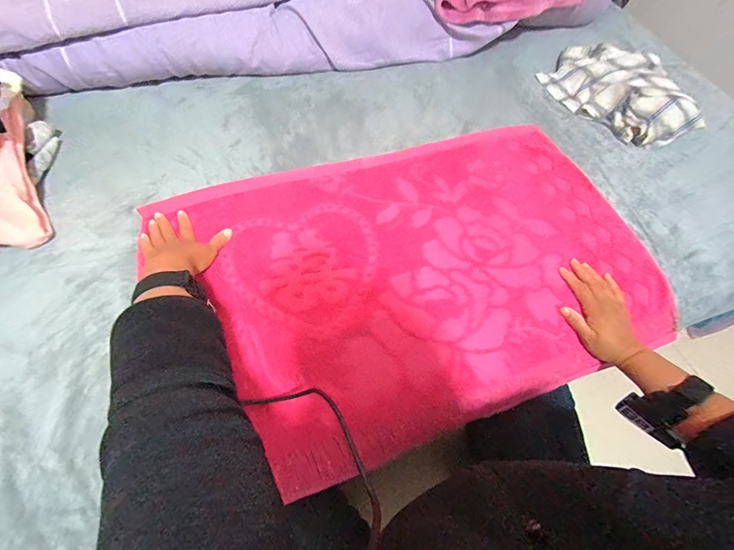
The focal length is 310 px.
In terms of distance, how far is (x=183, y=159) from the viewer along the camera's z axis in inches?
21.34

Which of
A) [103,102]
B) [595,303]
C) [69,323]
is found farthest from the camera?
[103,102]

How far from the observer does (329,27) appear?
24.13 inches

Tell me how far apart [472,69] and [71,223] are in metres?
0.814

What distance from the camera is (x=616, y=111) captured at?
2.051 feet

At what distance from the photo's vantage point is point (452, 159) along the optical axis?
572 mm

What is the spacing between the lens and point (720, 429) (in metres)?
0.362

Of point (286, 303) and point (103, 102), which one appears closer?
point (286, 303)

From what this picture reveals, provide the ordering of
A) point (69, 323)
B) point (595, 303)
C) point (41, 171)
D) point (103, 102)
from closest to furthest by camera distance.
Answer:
point (69, 323) < point (595, 303) < point (41, 171) < point (103, 102)

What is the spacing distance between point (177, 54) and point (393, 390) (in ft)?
2.256

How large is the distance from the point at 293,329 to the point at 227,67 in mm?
537

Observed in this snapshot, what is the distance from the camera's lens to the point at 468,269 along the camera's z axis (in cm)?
46.6

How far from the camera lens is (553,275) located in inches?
18.66

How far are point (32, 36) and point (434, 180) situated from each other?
691 mm

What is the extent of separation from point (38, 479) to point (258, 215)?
393mm

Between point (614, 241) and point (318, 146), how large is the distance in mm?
530

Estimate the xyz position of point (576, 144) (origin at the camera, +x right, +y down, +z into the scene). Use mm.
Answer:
(407, -252, 608)

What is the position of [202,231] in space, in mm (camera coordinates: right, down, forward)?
(-250, -65, 476)

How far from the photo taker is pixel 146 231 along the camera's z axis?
0.470 meters

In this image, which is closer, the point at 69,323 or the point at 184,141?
the point at 69,323

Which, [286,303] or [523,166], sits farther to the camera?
[523,166]

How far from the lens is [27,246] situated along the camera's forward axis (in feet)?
1.420

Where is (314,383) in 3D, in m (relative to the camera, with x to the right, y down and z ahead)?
(-0.066, 0.137, 0.392)
